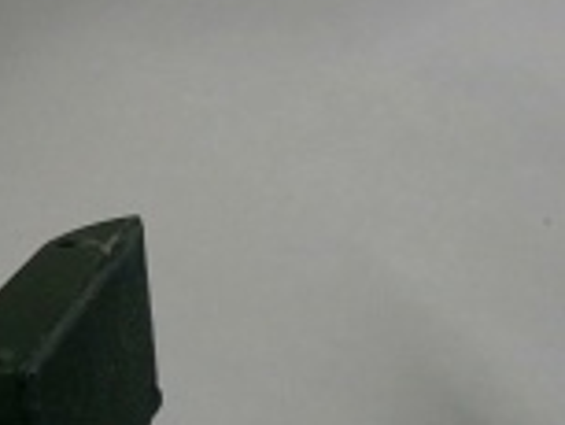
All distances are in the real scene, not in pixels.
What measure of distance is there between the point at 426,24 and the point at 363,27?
0.018 meters

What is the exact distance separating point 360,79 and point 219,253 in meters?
0.063

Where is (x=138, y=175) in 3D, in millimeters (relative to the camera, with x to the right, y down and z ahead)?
(-37, -9, 213)

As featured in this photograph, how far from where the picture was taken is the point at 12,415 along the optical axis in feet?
0.231

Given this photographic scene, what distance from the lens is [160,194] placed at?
0.679ft

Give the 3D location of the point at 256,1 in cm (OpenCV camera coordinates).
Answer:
(-0.7, -6.2, 24.9)

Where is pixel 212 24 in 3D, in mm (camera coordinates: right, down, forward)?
(-20, -55, 247)

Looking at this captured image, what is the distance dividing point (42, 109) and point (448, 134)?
118 mm

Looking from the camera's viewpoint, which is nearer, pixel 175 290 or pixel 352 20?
pixel 175 290

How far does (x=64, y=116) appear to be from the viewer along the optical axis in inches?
9.28

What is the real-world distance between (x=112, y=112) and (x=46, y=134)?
0.020 m

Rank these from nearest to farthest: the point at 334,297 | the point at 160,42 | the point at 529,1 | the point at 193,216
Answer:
the point at 334,297
the point at 193,216
the point at 529,1
the point at 160,42

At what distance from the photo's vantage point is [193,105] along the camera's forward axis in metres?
0.225

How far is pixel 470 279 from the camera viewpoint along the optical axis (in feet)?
0.549

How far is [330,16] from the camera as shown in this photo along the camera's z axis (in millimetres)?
236

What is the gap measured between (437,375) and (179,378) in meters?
0.055

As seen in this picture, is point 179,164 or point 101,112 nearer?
point 179,164

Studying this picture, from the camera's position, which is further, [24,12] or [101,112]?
[24,12]

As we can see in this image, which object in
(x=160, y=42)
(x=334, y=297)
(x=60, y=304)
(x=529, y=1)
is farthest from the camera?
(x=160, y=42)

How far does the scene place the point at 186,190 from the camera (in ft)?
0.673

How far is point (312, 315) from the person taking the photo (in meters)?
0.171

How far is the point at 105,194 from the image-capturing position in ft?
0.695
